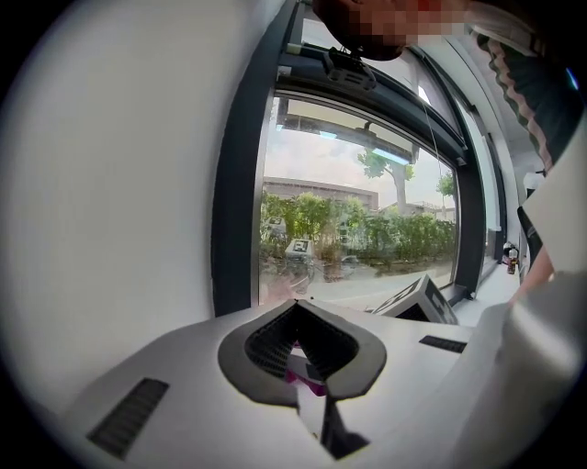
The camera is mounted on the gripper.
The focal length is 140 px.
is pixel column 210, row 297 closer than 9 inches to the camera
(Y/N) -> Y.
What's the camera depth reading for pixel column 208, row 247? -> 5.1 inches.
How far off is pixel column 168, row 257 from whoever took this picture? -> 3.2 inches.
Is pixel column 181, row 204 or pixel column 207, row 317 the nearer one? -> Pixel column 181, row 204.
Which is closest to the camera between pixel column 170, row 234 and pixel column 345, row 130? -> Pixel column 170, row 234.
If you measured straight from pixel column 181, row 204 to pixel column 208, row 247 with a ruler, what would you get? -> 2.1 inches.
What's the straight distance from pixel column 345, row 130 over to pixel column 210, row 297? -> 17.7 inches.
